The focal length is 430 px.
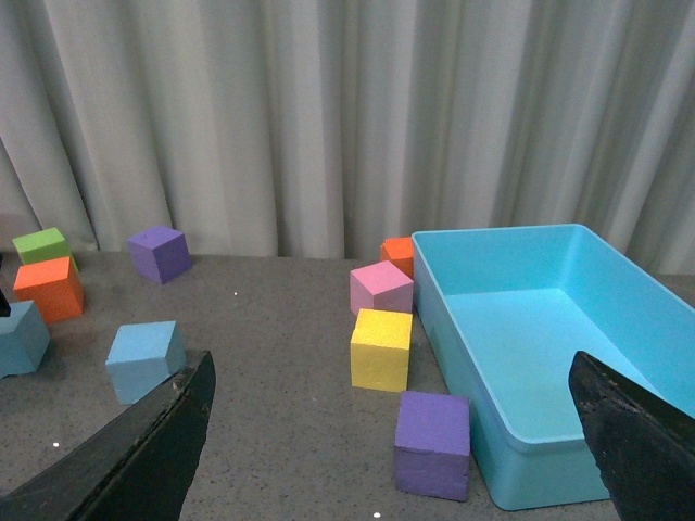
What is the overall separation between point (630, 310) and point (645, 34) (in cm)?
36.9

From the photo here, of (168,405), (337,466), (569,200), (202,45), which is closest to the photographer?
(168,405)

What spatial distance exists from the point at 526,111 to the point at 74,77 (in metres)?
0.62

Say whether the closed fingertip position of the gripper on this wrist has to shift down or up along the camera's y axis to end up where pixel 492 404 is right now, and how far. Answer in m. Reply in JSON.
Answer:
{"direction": "down", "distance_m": 0.082}

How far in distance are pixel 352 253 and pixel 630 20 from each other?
19.68 inches

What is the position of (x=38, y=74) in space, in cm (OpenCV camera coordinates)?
(-43.0, -26.6, 59.5)

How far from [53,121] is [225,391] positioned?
49.1 cm

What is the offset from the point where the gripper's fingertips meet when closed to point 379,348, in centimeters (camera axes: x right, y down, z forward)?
(2.3, 6.0, 33.0)

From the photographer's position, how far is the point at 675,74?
1.797ft

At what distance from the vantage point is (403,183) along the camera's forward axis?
0.65 meters

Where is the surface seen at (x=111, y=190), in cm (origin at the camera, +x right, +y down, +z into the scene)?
(-36.0, -11.5, 65.4)

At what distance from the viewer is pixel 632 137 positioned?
62.2 cm

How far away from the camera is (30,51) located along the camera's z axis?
580 millimetres

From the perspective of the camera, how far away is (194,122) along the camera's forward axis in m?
0.62

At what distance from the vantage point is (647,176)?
616 mm

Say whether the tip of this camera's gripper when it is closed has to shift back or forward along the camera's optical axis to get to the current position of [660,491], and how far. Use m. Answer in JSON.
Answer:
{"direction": "back", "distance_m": 0.026}

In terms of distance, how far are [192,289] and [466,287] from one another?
0.39 metres

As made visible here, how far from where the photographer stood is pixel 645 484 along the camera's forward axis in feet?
0.25

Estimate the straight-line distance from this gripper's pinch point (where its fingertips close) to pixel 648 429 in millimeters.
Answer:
52

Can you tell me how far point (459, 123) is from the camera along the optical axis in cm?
65.2

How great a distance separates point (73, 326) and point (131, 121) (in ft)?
0.95

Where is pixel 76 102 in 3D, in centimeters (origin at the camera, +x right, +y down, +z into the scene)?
(-36.6, -22.0, 57.7)

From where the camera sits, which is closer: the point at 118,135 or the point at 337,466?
the point at 337,466

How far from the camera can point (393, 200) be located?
67.3 cm

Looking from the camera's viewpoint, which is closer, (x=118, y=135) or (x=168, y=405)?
(x=168, y=405)

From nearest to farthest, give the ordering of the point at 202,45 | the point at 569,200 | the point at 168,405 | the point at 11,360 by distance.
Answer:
1. the point at 168,405
2. the point at 11,360
3. the point at 202,45
4. the point at 569,200

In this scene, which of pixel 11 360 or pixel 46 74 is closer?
pixel 11 360
